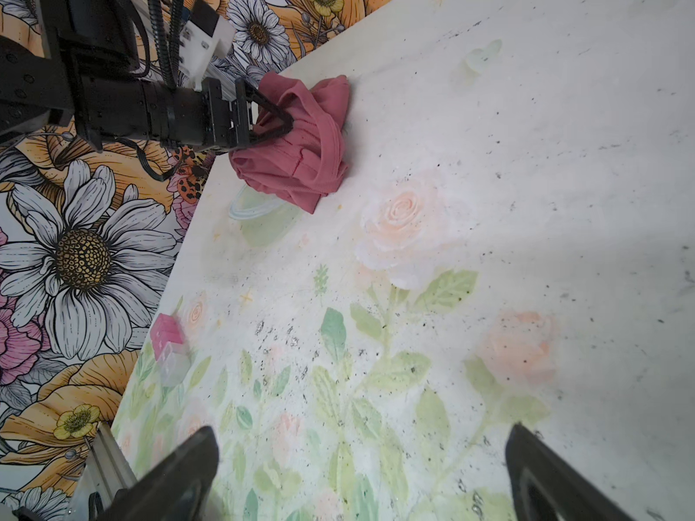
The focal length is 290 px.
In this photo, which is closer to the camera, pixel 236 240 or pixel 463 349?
pixel 463 349

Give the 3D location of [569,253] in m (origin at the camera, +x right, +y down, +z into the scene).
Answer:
(0.143, -0.004, 0.181)

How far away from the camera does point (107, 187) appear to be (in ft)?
1.951

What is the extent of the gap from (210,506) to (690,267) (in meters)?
0.440

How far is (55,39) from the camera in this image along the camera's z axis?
0.890 ft

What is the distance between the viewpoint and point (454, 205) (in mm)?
246

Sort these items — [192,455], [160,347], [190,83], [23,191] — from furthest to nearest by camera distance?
[23,191], [160,347], [190,83], [192,455]

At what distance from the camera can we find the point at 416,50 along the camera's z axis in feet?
1.159

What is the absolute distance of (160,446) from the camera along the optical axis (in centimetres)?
41.5

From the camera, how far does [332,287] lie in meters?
0.305

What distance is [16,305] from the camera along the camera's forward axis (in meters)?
0.509

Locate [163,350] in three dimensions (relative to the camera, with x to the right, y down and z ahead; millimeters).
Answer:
(-286, 131, 463)

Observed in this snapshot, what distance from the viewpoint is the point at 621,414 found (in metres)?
0.141

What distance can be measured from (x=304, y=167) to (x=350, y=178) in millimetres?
56

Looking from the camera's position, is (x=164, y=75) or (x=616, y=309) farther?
(x=164, y=75)

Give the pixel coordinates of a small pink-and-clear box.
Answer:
[170, 347]

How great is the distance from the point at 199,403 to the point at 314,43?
60.5 cm

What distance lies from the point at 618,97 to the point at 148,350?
71.5 cm
